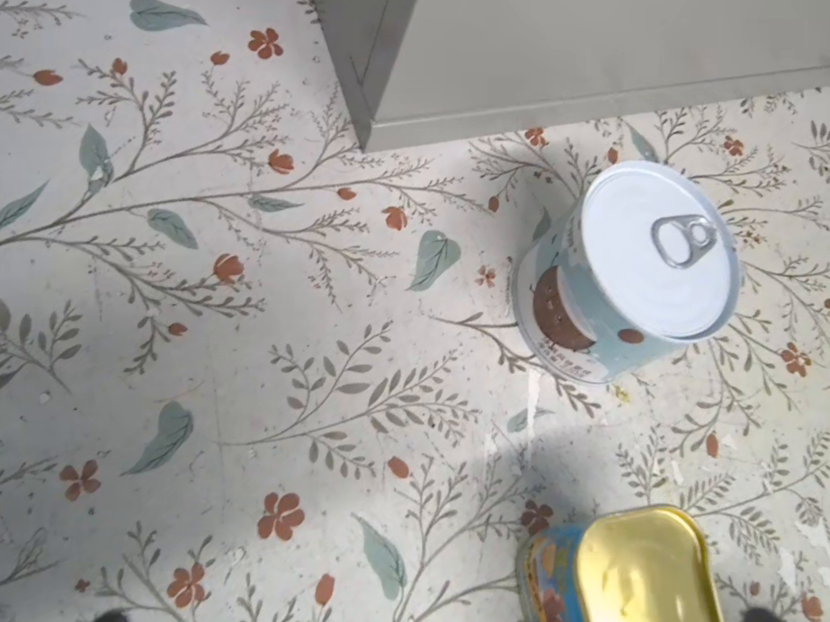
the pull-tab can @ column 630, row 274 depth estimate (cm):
24
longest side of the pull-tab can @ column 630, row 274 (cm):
10
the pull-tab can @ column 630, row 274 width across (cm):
7
